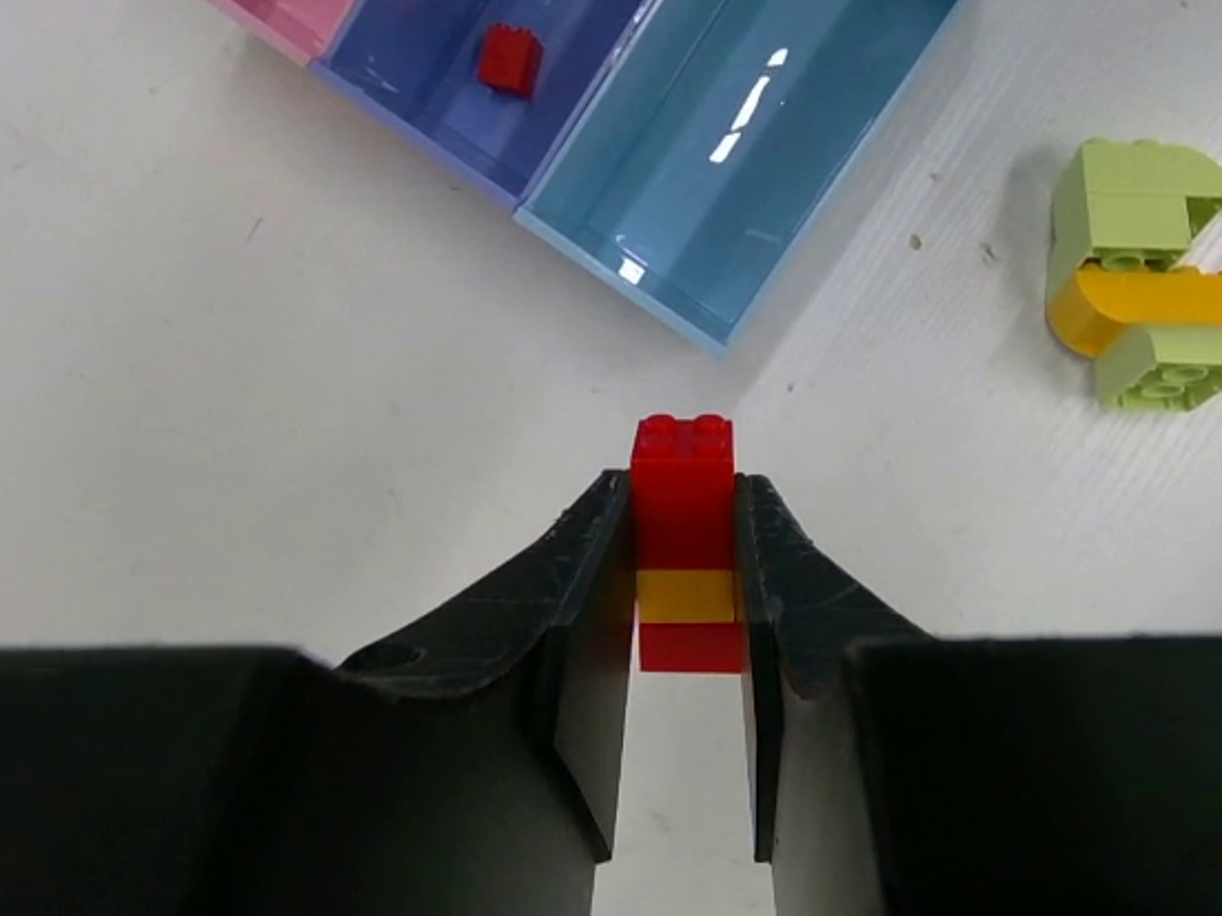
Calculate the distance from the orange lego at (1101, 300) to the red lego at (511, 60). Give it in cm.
I'd say 21.8cm.
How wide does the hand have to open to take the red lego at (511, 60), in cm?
It's about 1.9cm across.
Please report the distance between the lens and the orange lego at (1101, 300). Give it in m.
Around 0.285m.
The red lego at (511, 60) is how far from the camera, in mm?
Its depth is about 304mm.
